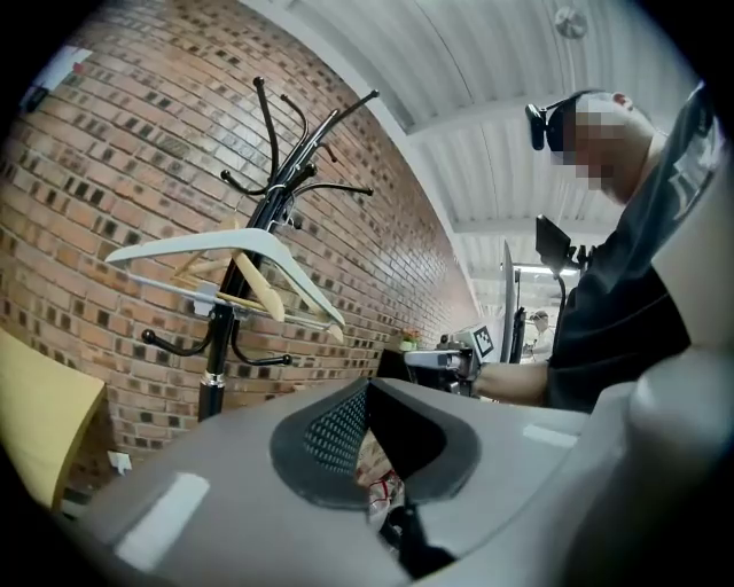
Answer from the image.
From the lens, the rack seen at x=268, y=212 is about 0.297 m away.
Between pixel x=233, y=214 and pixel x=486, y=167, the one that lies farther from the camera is pixel x=486, y=167.
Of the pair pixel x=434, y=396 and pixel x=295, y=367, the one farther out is pixel x=295, y=367.
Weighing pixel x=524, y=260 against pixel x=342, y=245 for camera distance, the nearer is pixel x=342, y=245.
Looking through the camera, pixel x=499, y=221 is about 1.963 m away.
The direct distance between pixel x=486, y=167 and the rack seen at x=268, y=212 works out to 2.123 m.
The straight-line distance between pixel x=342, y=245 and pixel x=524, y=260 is 3.591 m.
